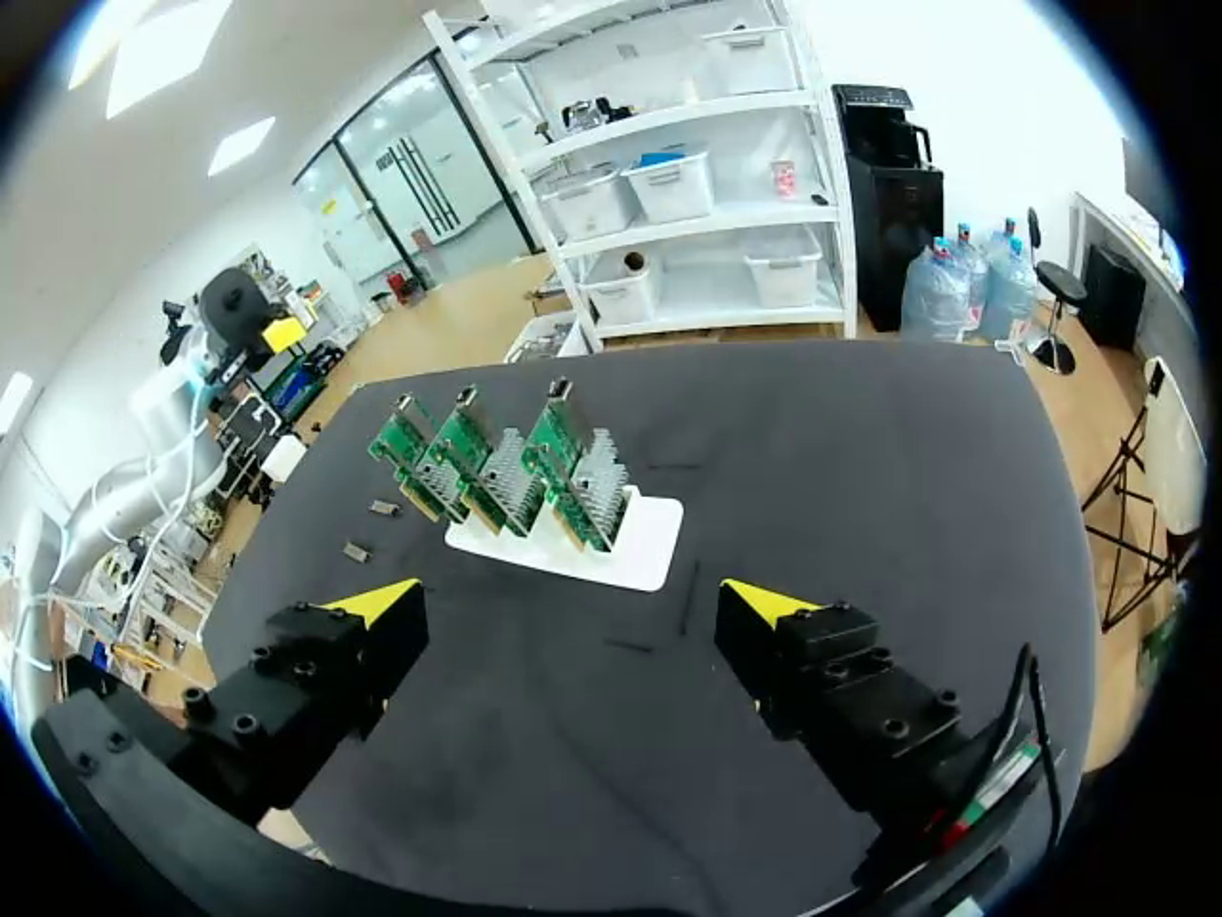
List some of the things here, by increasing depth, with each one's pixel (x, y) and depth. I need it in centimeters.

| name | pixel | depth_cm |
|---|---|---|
| green circuit board | [554, 449] | 22.7 |
| white plastic stand | [640, 558] | 29.9 |
| green circuit board | [401, 442] | 30.1 |
| clear plastic bin | [676, 190] | 112.4 |
| white storage shelf | [726, 216] | 113.6 |
| clear plastic bin | [783, 264] | 121.3 |
| clear plastic bin | [596, 201] | 126.5 |
| white storage shelf | [722, 295] | 152.8 |
| clear plastic bin | [621, 297] | 155.5 |

